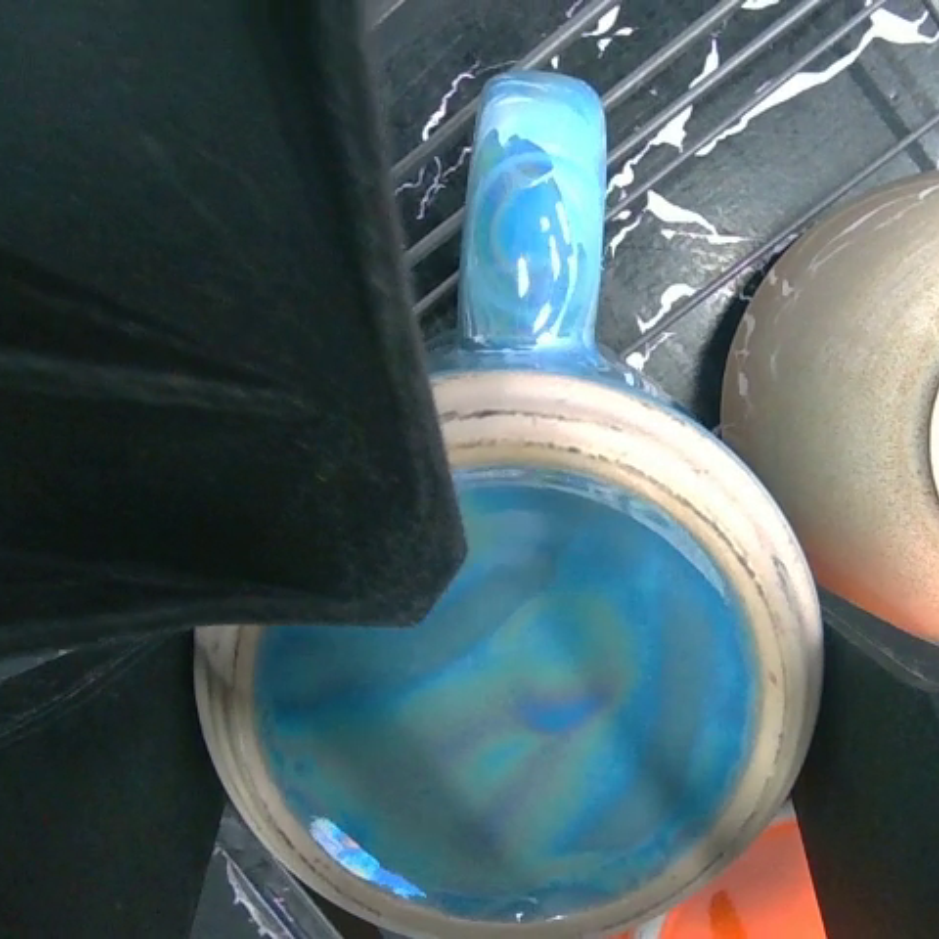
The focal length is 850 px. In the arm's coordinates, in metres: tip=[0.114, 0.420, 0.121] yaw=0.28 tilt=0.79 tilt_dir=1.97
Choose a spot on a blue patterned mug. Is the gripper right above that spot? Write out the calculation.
Blue patterned mug: pixel (505, 767)
Where the gripper would land: (511, 586)
Error right in the image: about 0.004 m
Error up in the image: about -0.015 m
Image right, in the arm's axes = (cos(yaw), sin(yaw)) = (cos(0.28), sin(0.28)) = (0.961, 0.276)
Image up, in the arm's axes = (-sin(yaw), cos(yaw)) = (-0.276, 0.961)
Move = error right * image right + error up * image up = 0.004 * (0.961, 0.276) + (-0.015) * (-0.276, 0.961) = (0.008, -0.013) m
Goal = tip + move = (0.114, 0.420) + (0.008, -0.013) = (0.122, 0.407) m
Distance to move = sqrt(0.008^2 + (-0.013)^2) = 0.015 m
Lined up (within 0.02 m)? 0.015 < 0.02, so yes
